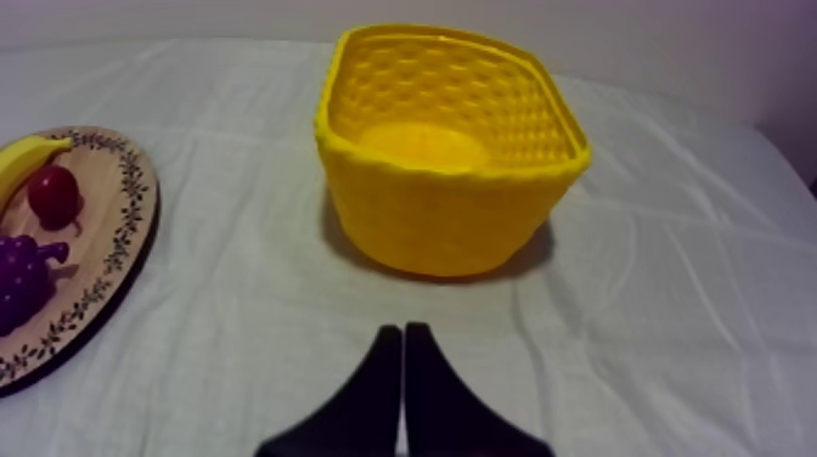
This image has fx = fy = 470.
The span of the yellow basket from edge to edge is 0.16 m.
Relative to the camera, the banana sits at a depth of 0.33 m.
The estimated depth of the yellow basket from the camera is 0.46 m.
